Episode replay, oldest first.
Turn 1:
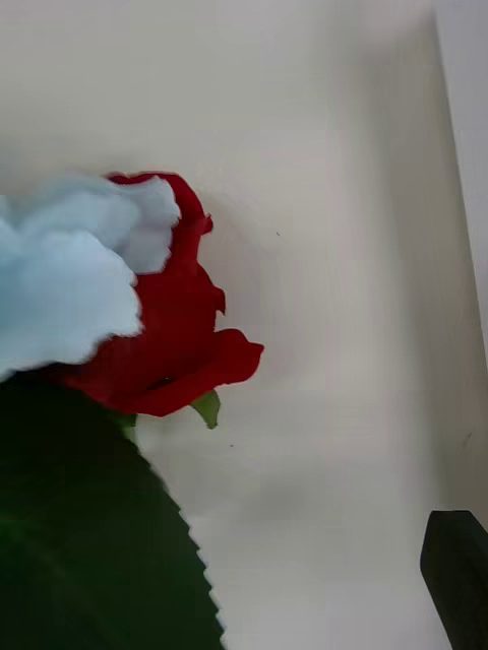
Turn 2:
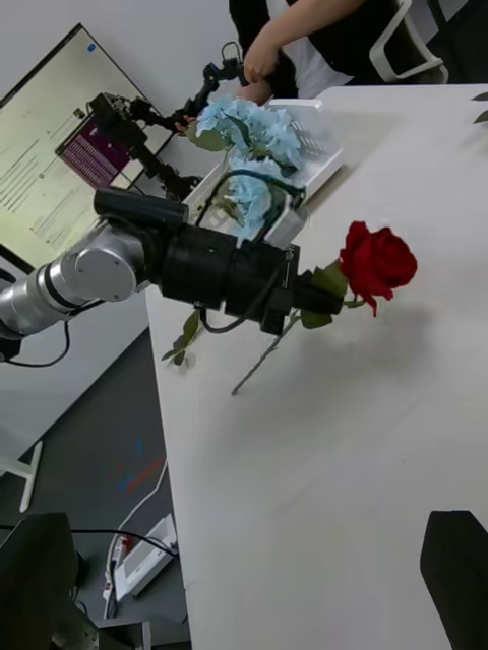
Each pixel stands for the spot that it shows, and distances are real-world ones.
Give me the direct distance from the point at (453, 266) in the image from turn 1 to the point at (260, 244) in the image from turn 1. roughly 3.0 in
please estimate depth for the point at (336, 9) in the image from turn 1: roughly 5.2 in
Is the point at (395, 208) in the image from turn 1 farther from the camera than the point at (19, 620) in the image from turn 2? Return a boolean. true
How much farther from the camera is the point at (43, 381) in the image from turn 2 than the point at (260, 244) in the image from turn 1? 106.3 in
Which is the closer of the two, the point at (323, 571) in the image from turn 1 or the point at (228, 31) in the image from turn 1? the point at (228, 31) in the image from turn 1
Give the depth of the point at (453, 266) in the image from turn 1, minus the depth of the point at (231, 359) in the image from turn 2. -19.3 in
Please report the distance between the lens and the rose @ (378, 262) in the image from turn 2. roughly 16.0 in
